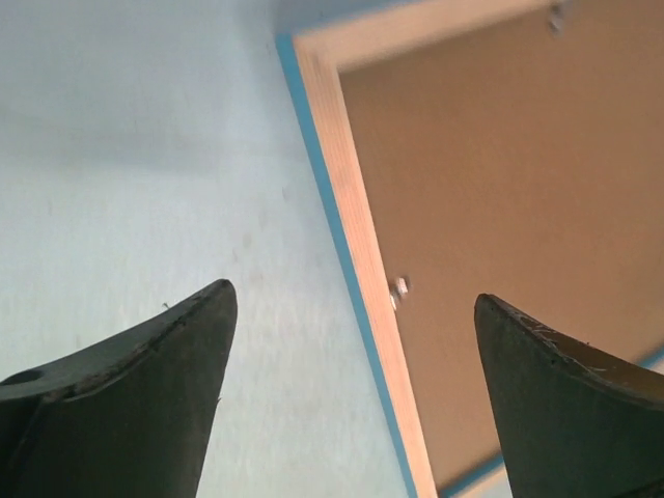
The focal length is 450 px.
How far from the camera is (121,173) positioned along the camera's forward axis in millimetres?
171

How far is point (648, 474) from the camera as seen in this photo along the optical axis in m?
0.059

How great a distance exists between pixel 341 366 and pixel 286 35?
0.170m

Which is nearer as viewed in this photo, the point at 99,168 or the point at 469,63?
the point at 99,168

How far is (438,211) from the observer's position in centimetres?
23.2

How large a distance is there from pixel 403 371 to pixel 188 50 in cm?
20.6

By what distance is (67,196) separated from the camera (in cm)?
16.7

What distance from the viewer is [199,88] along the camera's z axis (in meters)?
0.169

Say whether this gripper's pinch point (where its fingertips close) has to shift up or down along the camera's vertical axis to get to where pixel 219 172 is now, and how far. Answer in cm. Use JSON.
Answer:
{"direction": "up", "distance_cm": 4.9}

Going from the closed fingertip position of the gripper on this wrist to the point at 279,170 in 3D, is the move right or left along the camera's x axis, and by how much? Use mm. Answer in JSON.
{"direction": "left", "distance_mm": 30}

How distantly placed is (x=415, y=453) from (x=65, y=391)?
288mm

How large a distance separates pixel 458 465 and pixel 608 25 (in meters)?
0.312

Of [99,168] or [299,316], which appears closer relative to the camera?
[99,168]

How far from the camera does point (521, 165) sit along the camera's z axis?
24.0cm

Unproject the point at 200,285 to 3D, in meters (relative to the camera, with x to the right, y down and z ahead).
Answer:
(-0.057, 0.016, 0.200)

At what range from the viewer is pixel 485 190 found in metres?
0.238

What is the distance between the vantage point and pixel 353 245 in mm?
221

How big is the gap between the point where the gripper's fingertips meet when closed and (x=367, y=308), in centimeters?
9.4

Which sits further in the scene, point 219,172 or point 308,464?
point 308,464

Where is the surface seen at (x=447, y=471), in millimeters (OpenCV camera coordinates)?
(90, 172, 338)

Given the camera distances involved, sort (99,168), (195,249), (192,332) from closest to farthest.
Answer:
(192,332) < (99,168) < (195,249)

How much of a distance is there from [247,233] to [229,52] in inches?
2.88

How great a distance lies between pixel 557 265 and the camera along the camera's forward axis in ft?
0.939

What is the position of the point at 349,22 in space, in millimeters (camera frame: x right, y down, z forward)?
(7, -91, 178)

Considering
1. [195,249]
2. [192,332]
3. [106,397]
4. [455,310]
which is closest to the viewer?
[106,397]

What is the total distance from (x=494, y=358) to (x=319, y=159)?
11.4 cm

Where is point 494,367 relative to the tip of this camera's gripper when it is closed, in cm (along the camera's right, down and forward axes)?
(3.9, 1.6, -2.4)
